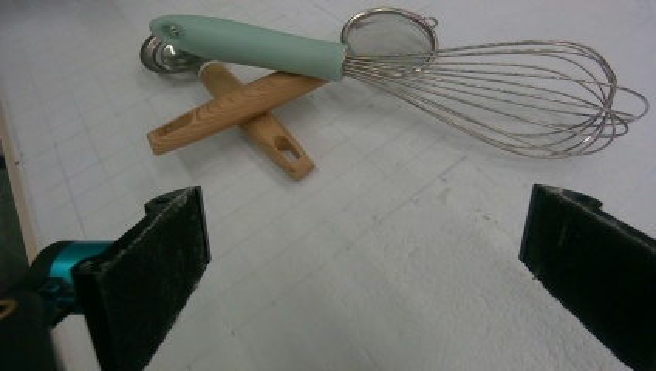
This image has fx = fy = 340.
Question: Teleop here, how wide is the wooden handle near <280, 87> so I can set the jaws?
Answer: 1.8 cm

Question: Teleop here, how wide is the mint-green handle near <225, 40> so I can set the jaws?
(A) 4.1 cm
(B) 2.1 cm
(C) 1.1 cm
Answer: B

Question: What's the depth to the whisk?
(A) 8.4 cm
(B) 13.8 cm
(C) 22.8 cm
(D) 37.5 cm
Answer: C

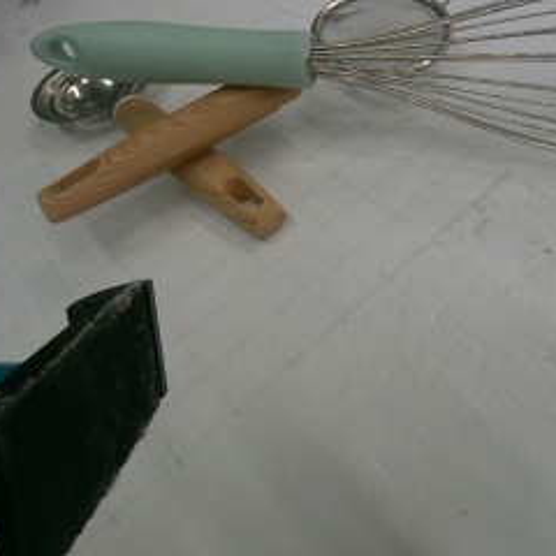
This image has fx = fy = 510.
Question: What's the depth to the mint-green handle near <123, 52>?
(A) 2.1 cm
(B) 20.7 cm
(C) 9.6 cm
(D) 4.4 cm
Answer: B

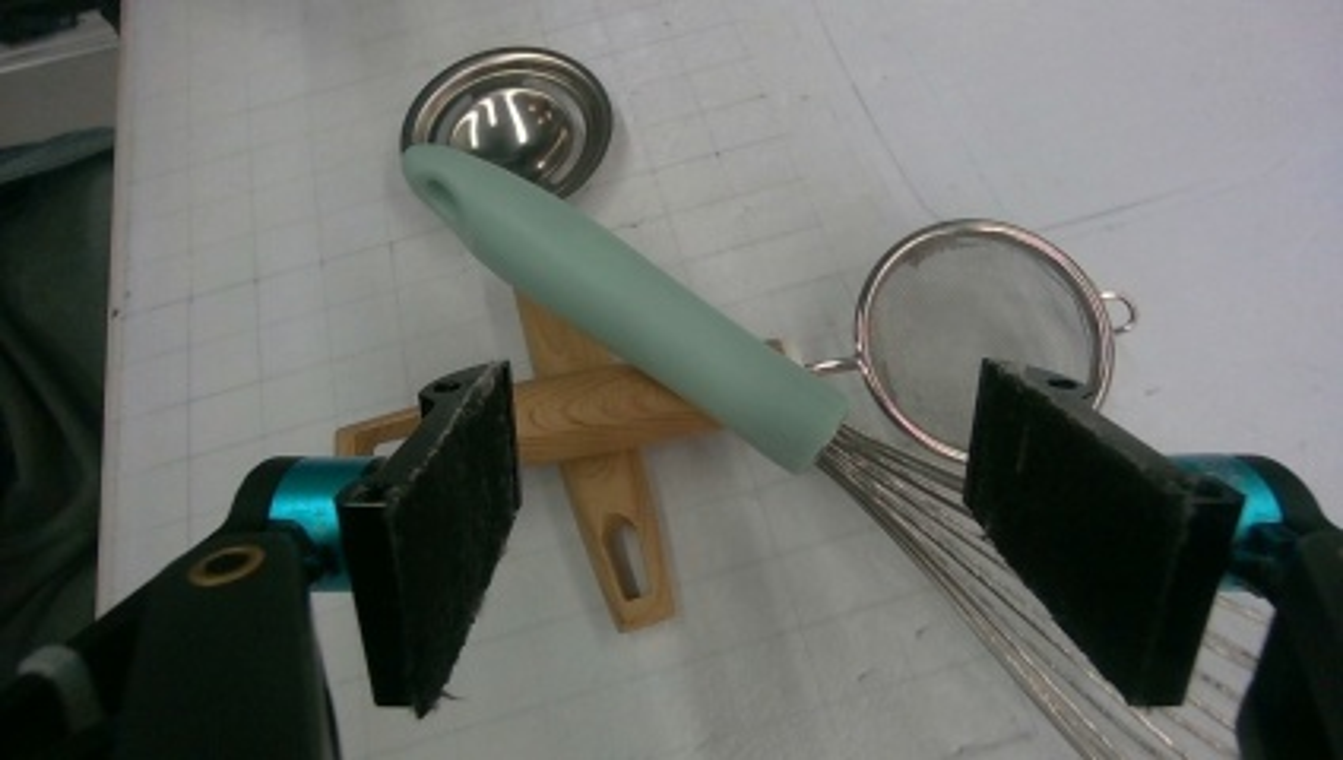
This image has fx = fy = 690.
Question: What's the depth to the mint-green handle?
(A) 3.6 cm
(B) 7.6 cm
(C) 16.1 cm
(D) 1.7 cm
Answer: C

